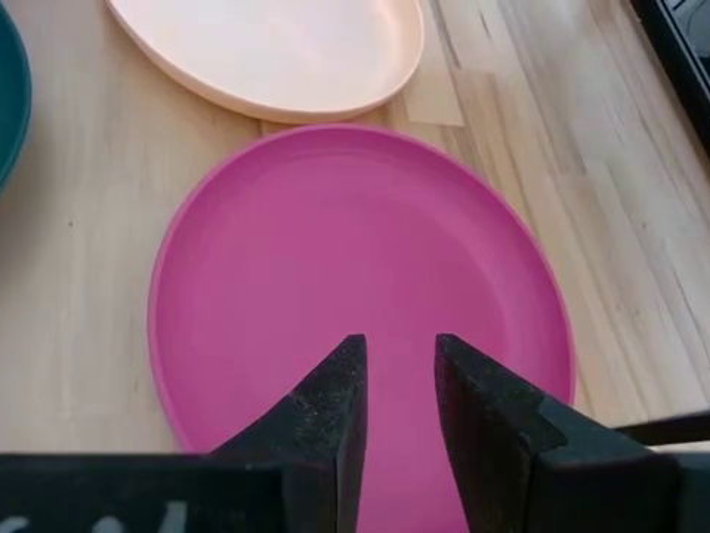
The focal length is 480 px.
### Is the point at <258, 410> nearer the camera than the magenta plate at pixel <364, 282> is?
yep

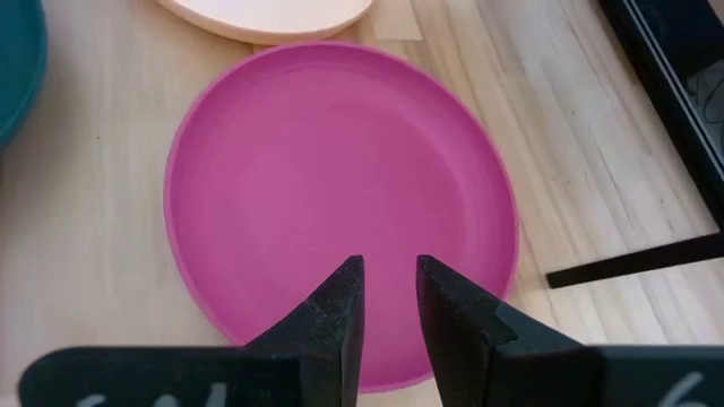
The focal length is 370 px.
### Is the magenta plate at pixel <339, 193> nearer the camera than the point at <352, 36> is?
yep

